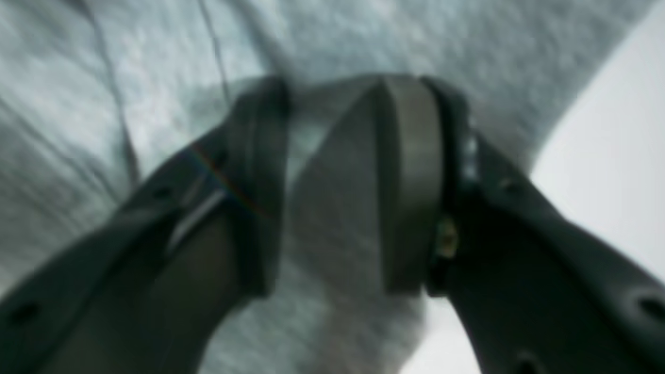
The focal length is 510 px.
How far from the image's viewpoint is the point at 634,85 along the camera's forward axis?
13.1cm

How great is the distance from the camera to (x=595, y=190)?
136 mm

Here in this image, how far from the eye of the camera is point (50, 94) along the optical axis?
0.11 metres

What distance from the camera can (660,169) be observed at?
5.30 inches
